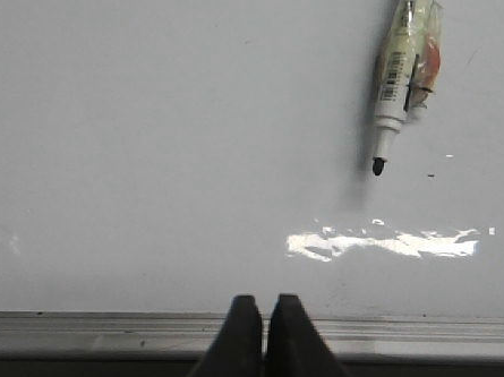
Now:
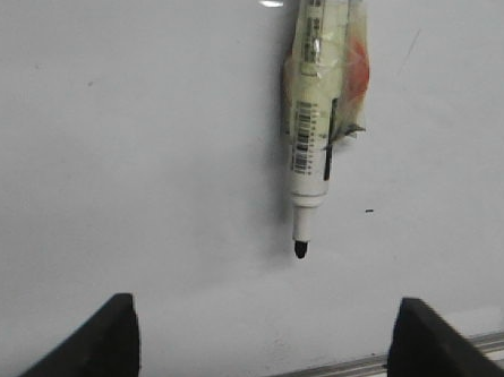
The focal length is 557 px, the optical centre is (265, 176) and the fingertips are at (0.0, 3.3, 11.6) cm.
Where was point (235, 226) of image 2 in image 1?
[323, 165]
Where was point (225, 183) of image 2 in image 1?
[323, 129]
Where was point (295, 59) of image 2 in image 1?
[392, 30]
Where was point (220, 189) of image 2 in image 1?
[318, 133]
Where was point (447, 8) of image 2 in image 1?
[496, 38]
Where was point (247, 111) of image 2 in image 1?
[348, 80]
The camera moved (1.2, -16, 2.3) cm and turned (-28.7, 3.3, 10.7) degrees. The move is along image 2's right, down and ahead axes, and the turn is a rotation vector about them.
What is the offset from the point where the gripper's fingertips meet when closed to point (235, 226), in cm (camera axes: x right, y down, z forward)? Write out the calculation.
Match in image 1: (323, 165)
Lens distortion: small
With the camera's turn undone = (323, 165) rotated by (28.7, -3.3, -10.7) degrees = (264, -151)
Parallax in y = -151 - 226 = -377 px
Pixels from centre = -151 - 176 = -327 px
Depth = (focal length * move down - pixels from centre * move ahead) / parallax = (557 * (-16) - (-327) * 2.3) / (-377) = (-8912 - (-752.1)) / (-377) = -8159.9 / (-377) = 21.6 cm
Right of the camera = (x - centre x) * depth / focal length = (235 - 265) * 21.6 / 557 = -1.2 cm
Down from the camera = (y - centre y) * depth / focal length = (226 - 176) * 21.6 / 557 = 1.9 cm
Offset = (right, down, depth) - fingertips = (-1.2, 1.9, 21.6) - (0.0, 3.3, 11.6) = (-1.2, -1.4, 10.0) cm
Would closing now pinch that exact spot? no
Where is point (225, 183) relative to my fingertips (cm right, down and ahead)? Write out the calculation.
Match in image 1: (323, 129)
Lens distortion: small
With the camera's turn undone = (323, 129) rotated by (28.7, -3.3, -10.7) degrees = (257, -200)
Parallax in y = -200 - 183 = -383 px
Pixels from centre = -200 - 176 = -376 px
Depth = (focal length * move down - pixels from centre * move ahead) / parallax = (557 * (-16) - (-376) * 2.3) / (-383) = (-8912 - (-864.8)) / (-383) = -8047.2 / (-383) = 21.0 cm
Right of the camera = (x - centre x) * depth / focal length = (225 - 265) * 21.0 / 557 = -1.5 cm
Down from the camera = (y - centre y) * depth / focal length = (183 - 176) * 21.0 / 557 = 0.3 cm
Offset = (right, down, depth) - fingertips = (-1.5, 0.3, 21.0) - (0.0, 3.3, 11.6) = (-1.5, -3.0, 9.4) cm
Would closing now pinch that exact spot? no
